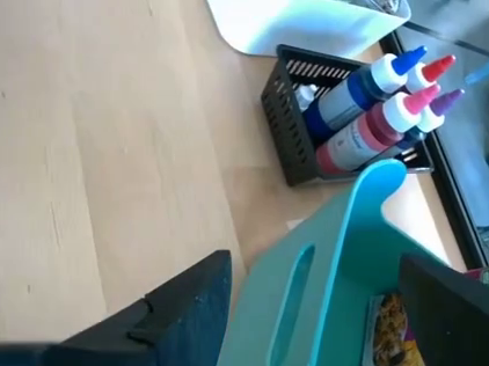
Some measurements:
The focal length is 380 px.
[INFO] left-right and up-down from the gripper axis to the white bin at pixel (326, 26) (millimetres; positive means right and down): [+26, -87]
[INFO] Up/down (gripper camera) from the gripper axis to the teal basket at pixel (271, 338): down
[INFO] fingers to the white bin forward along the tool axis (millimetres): 273
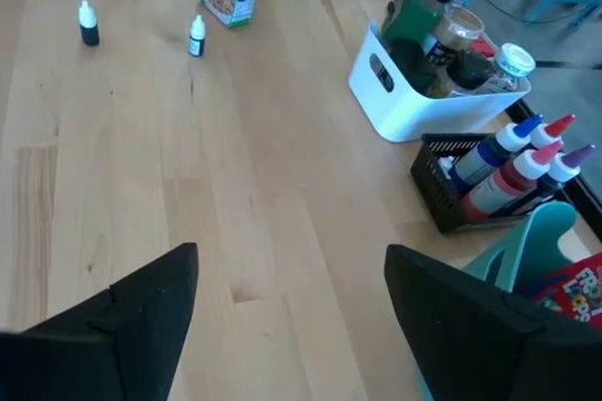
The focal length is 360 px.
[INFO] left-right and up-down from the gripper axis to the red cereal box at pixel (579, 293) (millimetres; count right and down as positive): [+235, +111]
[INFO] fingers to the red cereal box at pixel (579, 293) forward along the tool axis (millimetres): 138
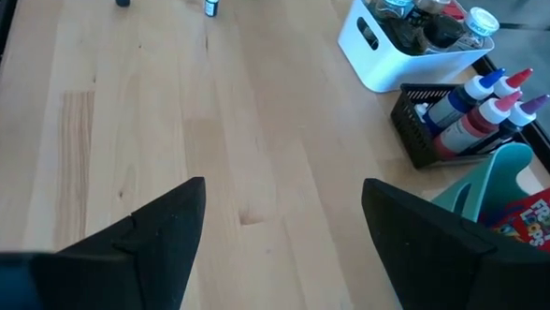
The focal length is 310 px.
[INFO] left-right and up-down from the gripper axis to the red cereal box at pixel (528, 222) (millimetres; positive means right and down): [+239, +114]
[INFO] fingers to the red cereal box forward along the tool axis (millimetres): 138
